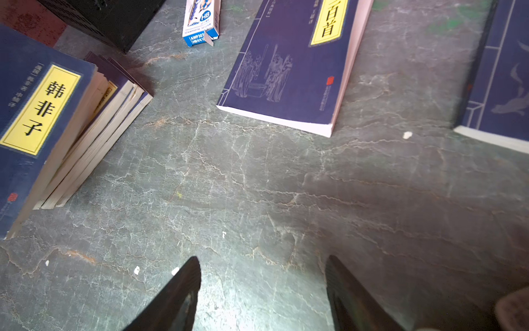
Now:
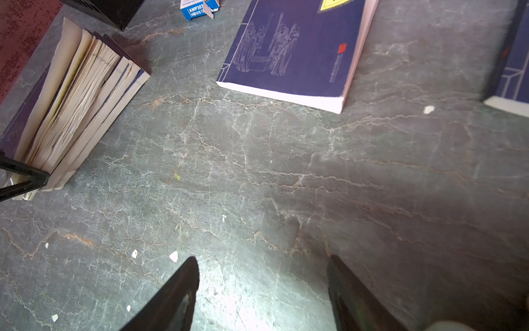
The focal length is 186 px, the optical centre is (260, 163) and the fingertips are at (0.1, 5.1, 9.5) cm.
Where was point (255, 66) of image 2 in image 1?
[252, 92]
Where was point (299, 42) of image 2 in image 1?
[292, 72]
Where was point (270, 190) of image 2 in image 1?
[267, 208]
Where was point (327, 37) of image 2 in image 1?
[317, 70]
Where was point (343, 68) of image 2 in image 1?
[331, 98]
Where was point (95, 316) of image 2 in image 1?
out of view
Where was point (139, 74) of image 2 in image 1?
[143, 96]
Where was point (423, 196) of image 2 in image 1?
[404, 213]
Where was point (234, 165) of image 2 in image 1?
[233, 184]
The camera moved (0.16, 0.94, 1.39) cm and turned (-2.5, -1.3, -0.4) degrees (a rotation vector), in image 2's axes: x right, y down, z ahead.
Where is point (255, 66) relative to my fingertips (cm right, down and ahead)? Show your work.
In image 1: (252, 92)
Lens distortion: small, but non-square pixels can throw off triangulation
Depth ≈ 18.9 cm
Right of the camera ≈ -0.6 cm
Down from the camera ≈ -9.2 cm
Offset = (right, down, depth) - fingertips = (-0.6, -9.2, 18.9) - (0.1, 5.1, 9.5) = (-0.7, -14.3, 9.4) cm
Would closing now pinch that exact spot? no
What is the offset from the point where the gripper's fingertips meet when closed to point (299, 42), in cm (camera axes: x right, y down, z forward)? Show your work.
In image 1: (292, 72)
Lens distortion: small, but non-square pixels can throw off triangulation
Depth ≈ 17.3 cm
Right of the camera ≈ 3.6 cm
Down from the camera ≈ -10.5 cm
Offset = (right, down, depth) - fingertips = (3.6, -10.5, 17.3) - (0.1, 5.1, 9.5) = (3.5, -15.6, 7.8) cm
Would closing now pinch that exact spot? no
